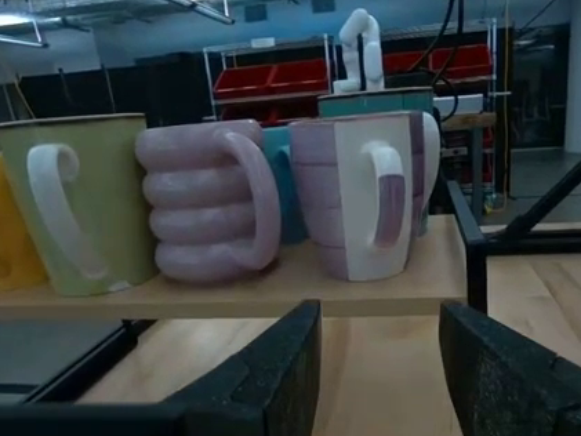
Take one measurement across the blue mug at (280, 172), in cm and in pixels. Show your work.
Physical size ~ 9.6 cm
Edges: (273, 127), (293, 242)
Size in pixels = sqrt((293 - 273)**2 + (242 - 127)**2) = 117 px
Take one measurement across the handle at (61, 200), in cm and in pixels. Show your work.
Physical size ~ 8.1 cm
Edges: (46, 144), (80, 271)
Size in pixels = sqrt((80 - 46)**2 + (271 - 144)**2) = 131 px
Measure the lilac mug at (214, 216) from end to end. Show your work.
Physical size ~ 10.0 cm
Edges: (198, 124), (226, 279)
Size in pixels = sqrt((226 - 198)**2 + (279 - 124)**2) = 158 px
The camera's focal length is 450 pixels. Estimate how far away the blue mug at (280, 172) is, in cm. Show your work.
Depth = focal length * physical size / size in pixels = 450 * 9.6 / 117 = 36.9 cm
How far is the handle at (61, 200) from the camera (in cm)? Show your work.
Depth = focal length * physical size / size in pixels = 450 * 8.1 / 131 = 27.8 cm
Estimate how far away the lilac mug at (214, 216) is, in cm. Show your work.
Depth = focal length * physical size / size in pixels = 450 * 10.0 / 158 = 28.5 cm
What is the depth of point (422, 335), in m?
0.509
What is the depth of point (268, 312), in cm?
27.6
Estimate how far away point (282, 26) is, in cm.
458.8
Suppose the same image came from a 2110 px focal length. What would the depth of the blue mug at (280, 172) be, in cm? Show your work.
Depth = focal length * physical size / size in pixels = 2110 * 9.6 / 117 = 173.1 cm
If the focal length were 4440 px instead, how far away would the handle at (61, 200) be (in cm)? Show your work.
Depth = focal length * physical size / size in pixels = 4440 * 8.1 / 131 = 274.5 cm
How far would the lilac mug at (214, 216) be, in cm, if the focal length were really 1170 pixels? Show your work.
Depth = focal length * physical size / size in pixels = 1170 * 10.0 / 158 = 74.1 cm
